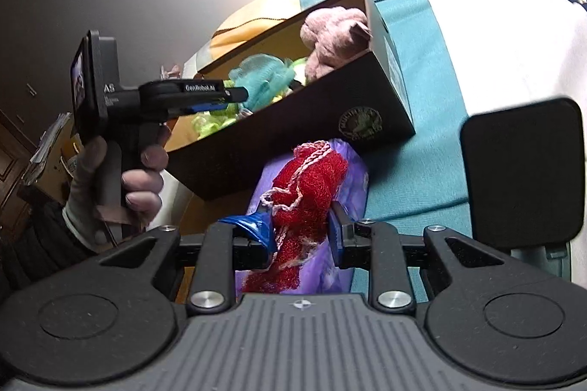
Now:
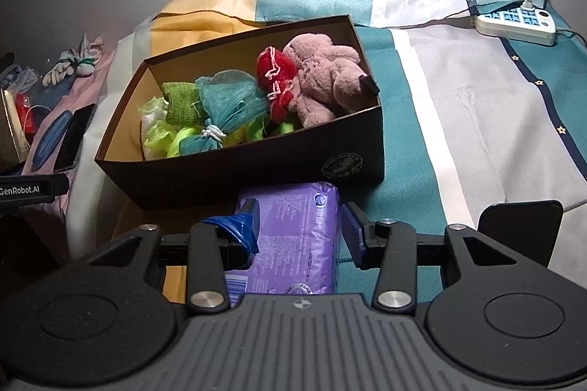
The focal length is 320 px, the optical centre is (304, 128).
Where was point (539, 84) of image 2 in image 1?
[583, 2]
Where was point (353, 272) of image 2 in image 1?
hidden
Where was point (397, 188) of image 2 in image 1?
[427, 140]
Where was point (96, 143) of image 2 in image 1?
hidden
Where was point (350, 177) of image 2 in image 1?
[377, 135]
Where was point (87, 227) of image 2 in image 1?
[163, 225]
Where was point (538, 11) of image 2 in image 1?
out of view
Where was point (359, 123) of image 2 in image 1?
[354, 72]
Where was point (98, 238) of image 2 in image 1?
hidden
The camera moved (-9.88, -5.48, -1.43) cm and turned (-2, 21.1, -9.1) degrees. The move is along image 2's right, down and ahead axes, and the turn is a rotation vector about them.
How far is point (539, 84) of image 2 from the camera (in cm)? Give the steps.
Match in image 1: (583, 2)
Lens distortion: too large to triangulate
Depth ≈ 38.3 cm
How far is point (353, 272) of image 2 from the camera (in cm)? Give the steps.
Match in image 1: hidden, so can't triangulate
Depth ≈ 28.4 cm
